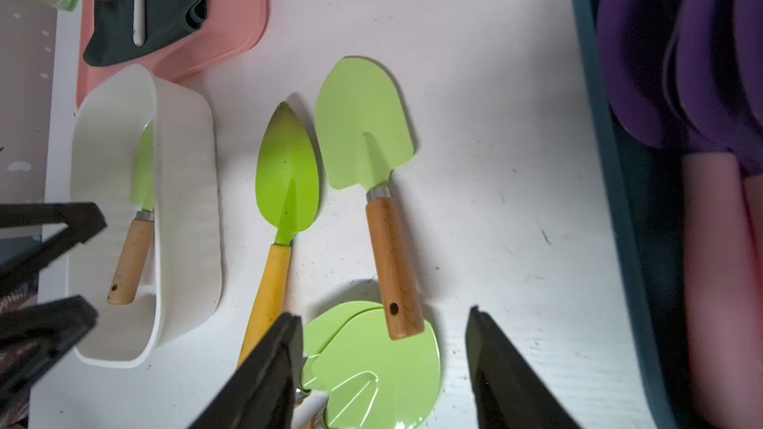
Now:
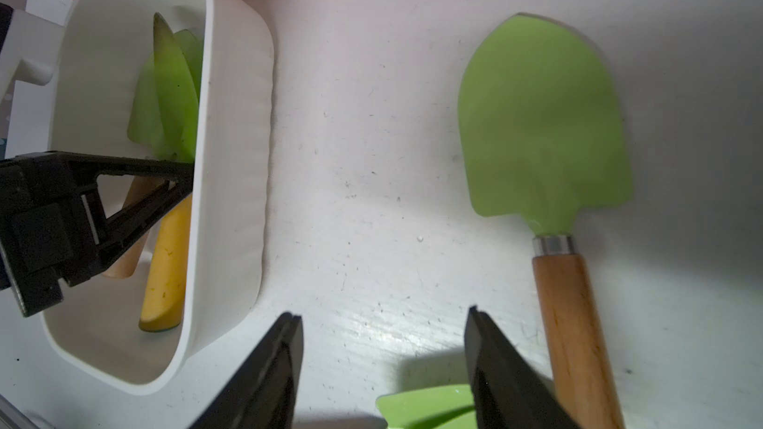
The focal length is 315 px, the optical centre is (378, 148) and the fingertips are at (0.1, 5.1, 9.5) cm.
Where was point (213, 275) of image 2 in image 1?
[176, 273]
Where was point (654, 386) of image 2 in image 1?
[451, 272]
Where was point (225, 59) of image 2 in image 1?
[169, 128]
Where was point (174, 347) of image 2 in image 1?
[152, 326]
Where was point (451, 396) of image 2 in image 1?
[339, 314]
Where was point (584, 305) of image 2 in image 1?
[385, 226]
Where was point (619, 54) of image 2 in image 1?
[397, 68]
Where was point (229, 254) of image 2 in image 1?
[188, 257]
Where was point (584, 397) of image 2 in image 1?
[386, 281]
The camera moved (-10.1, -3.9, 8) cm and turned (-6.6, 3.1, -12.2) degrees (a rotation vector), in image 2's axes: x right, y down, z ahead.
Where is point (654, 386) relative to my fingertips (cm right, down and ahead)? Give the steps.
Match in image 1: (451, 272)
Lens distortion: small
With the camera's turn undone = (451, 272) rotated by (6.6, -3.1, 12.2) degrees = (408, 241)
Parallax in x = 408 - 654 = -246 px
Pixels from centre = 408 - 378 = 30 px
Depth = (focal length * move right - pixels from centre * move ahead) / parallax = (315 * (-10.1) - 30 * 8) / (-246) = (-3181.5 - 240) / (-246) = -3421.5 / (-246) = 13.9 cm
Right of the camera ≈ 12.2 cm
Down from the camera ≈ 9.8 cm
From the fingertips = (right, down, depth) - fingertips = (12.2, 9.8, 13.9) - (0.1, 5.1, 9.5) = (12.1, 4.7, 4.4) cm
Between the fingers? no
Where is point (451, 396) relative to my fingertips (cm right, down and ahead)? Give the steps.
Match in image 1: (339, 314)
Lens distortion: small
With the camera's turn undone = (339, 314) rotated by (6.6, -3.1, 12.2) degrees = (295, 259)
Parallax in x = 295 - 451 = -156 px
Pixels from centre = 295 - 378 = -83 px
Depth = (focal length * move right - pixels from centre * move ahead) / parallax = (315 * (-10.1) - (-83) * 8) / (-156) = (-3181.5 - (-664)) / (-156) = -2517.5 / (-156) = 16.1 cm
Right of the camera ≈ 3.7 cm
Down from the camera ≈ 11.8 cm
From the fingertips = (right, down, depth) - fingertips = (3.7, 11.8, 16.1) - (0.1, 5.1, 9.5) = (3.6, 6.7, 6.6) cm
Between the fingers? no
